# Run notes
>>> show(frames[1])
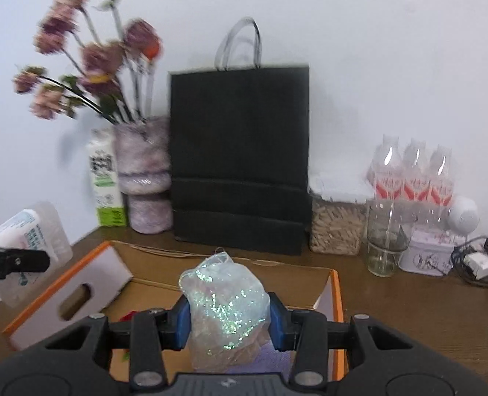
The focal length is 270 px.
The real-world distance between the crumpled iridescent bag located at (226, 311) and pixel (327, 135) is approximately 470 millimeters.
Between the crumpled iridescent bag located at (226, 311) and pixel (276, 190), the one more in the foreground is the crumpled iridescent bag located at (226, 311).
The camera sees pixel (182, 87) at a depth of 452 millimeters.
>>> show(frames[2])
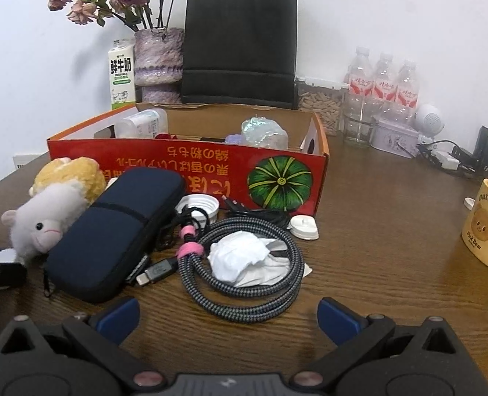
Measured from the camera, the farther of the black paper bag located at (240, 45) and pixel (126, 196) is the black paper bag located at (240, 45).
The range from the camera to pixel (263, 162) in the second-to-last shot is 452 millimeters.
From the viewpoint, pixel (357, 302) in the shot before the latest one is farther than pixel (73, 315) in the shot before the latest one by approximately 79 millimeters.
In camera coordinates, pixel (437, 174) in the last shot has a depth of 463 millimeters.
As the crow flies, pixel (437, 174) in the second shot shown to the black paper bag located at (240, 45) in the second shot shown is 490 millimeters.
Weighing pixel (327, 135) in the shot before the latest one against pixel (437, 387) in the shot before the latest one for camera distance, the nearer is pixel (437, 387) in the shot before the latest one.
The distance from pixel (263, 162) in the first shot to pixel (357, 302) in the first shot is 266 millimeters.
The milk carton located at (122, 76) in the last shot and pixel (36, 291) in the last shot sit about 631 millimeters from each other.
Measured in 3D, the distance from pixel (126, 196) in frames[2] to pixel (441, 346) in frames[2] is 226 millimeters.
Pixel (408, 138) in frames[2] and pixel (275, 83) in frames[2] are 310 millimeters apart.
